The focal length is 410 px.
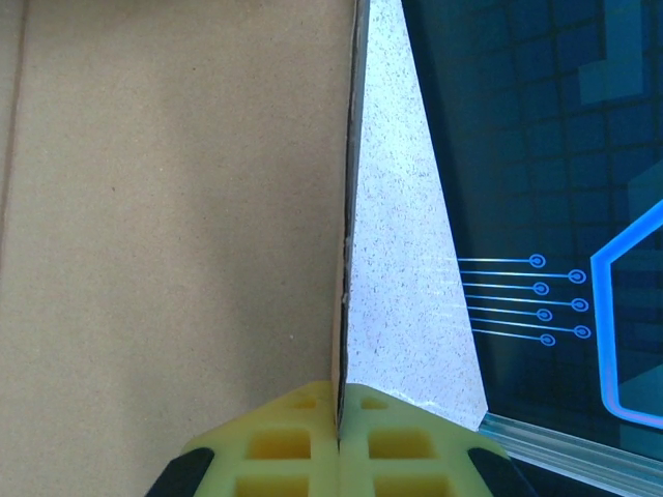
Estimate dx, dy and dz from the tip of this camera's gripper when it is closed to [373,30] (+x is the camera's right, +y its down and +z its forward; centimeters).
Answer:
(3.6, -23.8, 27.6)

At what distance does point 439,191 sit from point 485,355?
0.258m

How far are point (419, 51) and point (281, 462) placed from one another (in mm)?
461

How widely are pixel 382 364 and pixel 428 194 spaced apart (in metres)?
0.190

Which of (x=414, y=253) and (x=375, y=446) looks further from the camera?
(x=414, y=253)

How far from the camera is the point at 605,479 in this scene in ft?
1.622

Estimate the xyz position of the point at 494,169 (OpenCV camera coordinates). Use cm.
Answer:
(17.8, -9.2, 44.4)

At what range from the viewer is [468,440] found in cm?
6.4

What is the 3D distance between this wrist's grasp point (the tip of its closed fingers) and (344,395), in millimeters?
15

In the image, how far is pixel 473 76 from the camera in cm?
41.3

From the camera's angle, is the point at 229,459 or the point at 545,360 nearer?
the point at 229,459

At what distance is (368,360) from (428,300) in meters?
0.117

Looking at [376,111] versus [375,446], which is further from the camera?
[376,111]

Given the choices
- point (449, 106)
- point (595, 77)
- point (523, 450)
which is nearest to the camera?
point (595, 77)

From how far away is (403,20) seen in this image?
1.330 feet

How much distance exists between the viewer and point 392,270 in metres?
0.399

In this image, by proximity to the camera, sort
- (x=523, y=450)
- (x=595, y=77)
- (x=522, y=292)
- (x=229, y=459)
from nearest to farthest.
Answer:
1. (x=229, y=459)
2. (x=595, y=77)
3. (x=522, y=292)
4. (x=523, y=450)

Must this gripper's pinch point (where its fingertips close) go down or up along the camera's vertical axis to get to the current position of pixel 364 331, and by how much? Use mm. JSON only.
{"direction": "down", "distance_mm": 37}

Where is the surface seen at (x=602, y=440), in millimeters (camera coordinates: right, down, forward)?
(346, 241, 515)

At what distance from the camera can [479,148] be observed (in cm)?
44.4

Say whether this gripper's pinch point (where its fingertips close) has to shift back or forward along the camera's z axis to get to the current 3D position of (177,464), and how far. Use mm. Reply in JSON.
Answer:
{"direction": "back", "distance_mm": 33}

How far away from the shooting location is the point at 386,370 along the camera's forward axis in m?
0.394

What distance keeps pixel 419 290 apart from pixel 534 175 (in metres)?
0.170

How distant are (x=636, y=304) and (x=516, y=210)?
0.506ft

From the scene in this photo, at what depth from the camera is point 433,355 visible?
18.16 inches

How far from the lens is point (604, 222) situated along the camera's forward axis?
40.1 centimetres

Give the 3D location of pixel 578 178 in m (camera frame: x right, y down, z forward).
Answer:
(0.243, -0.073, 0.398)
